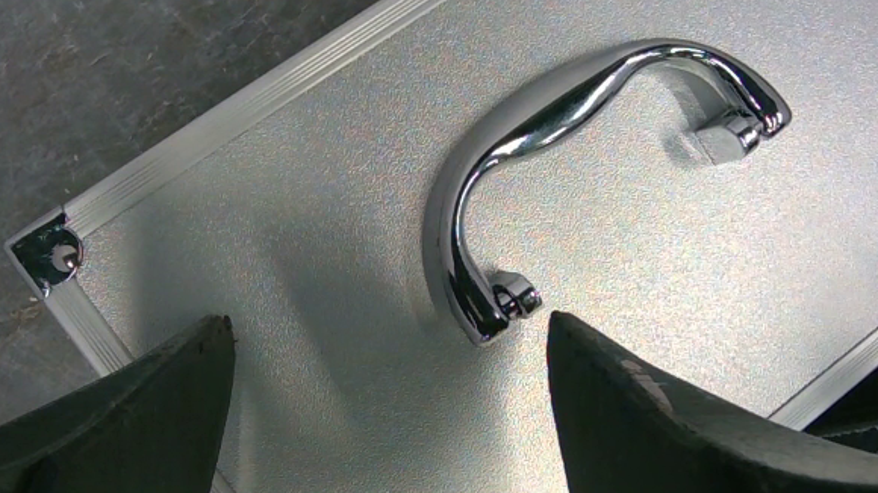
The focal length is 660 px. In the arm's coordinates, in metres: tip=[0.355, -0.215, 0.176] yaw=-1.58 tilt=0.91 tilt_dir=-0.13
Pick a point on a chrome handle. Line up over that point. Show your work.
Chrome handle: at (495, 300)
Spot straight below the gripper: (383, 323)
Gap right in the picture ≈ 0.026 m
Gap up in the picture ≈ 0.005 m
Picture right, in the arm's axes = (cos(yaw), sin(yaw)) = (cos(-1.58), sin(-1.58)) = (-0.009, -1.000)
Picture up, in the arm's axes = (-sin(yaw), cos(yaw)) = (1.000, -0.009)
Move = gap right · picture right + gap up · picture up = 0.026 · (-0.009, -1.000) + 0.005 · (1.000, -0.009) = (0.005, -0.026) m
New position = tip + move = (0.355, -0.215) + (0.005, -0.026) = (0.360, -0.241) m
Length of the move = √(0.005² + (-0.026)²) = 0.026 m
Lined up to begin with (within 0.02 m)? 0.026 ≥ 0.02, so no
